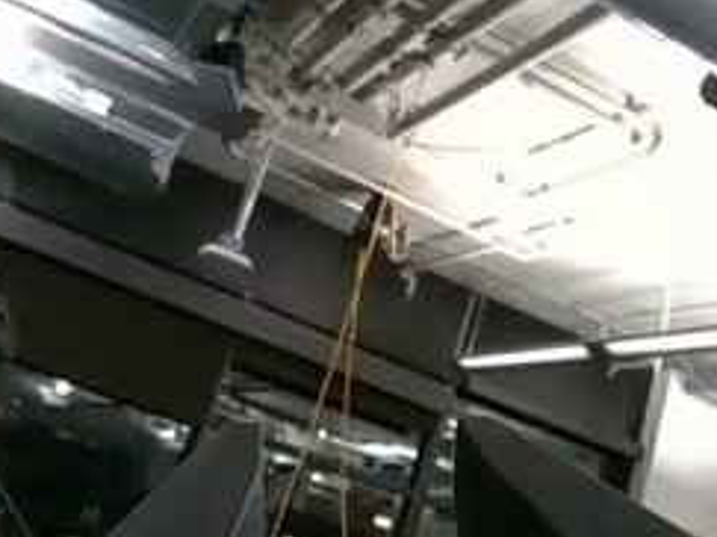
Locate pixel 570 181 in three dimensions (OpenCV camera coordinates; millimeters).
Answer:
(835, -344, 3913)

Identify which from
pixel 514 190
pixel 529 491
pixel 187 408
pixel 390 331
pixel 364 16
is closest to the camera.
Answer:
pixel 529 491

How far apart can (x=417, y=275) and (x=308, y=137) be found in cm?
121.5

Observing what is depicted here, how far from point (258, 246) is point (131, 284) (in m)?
0.667

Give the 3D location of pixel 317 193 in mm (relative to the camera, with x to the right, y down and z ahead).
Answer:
(-217, -376, 4852)

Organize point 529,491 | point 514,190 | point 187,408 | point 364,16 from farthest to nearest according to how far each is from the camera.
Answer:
point 187,408
point 514,190
point 364,16
point 529,491

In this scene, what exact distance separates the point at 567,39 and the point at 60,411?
2688 millimetres

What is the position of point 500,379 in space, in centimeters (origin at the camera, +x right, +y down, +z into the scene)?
(72.7, 57.8, 506.5)

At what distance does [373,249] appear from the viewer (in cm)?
496.6

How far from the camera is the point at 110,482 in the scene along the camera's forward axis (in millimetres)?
4291

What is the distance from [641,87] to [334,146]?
1.342m

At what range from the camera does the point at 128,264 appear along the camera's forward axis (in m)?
4.538

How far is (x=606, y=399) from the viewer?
206.33 inches

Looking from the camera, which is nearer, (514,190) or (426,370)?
(514,190)

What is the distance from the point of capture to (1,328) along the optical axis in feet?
2.079

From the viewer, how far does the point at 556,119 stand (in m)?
3.665

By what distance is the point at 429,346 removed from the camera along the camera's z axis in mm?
5020

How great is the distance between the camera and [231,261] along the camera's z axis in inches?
186.26

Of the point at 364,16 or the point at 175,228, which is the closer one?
the point at 364,16

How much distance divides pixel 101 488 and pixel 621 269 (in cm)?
251.4

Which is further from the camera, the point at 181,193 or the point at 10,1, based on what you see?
the point at 181,193

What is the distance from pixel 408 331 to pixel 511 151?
136.4cm

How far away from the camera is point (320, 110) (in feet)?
13.024
